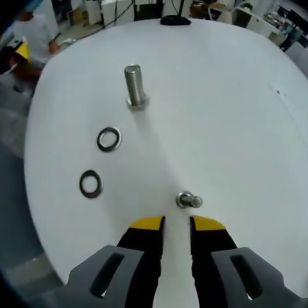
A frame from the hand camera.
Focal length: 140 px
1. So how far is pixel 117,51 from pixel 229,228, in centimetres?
39.4 cm
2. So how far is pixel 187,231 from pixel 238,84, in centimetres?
26.6 cm
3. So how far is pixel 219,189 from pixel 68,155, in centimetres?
20.8 cm
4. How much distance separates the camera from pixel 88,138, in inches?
6.9 in
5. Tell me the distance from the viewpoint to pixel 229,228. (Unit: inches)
5.2 in
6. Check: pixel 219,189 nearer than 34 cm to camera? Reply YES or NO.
YES
